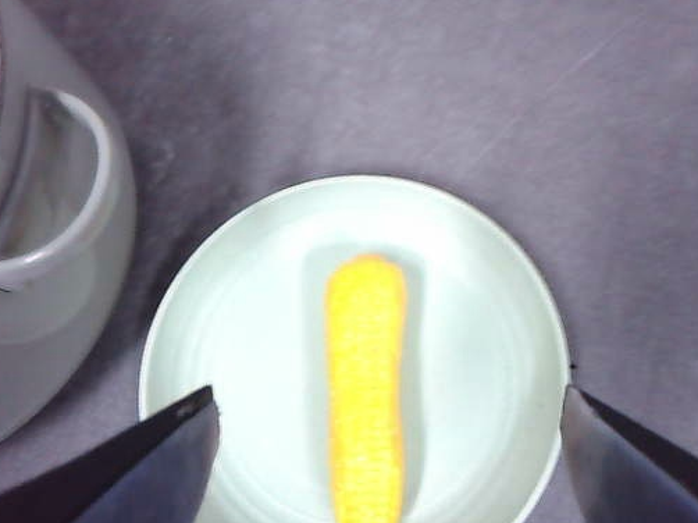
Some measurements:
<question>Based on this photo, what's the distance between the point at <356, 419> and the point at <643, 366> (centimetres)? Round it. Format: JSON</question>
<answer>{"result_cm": 15}</answer>
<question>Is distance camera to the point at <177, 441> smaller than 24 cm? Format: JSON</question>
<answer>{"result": true}</answer>
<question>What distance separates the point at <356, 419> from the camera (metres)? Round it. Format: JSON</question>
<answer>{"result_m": 0.28}</answer>
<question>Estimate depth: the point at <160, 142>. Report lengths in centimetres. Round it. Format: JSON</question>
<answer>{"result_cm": 37}</answer>
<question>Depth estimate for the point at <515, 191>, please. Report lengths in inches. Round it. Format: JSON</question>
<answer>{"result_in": 14}</answer>
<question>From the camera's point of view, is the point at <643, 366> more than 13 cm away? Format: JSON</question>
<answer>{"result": true}</answer>
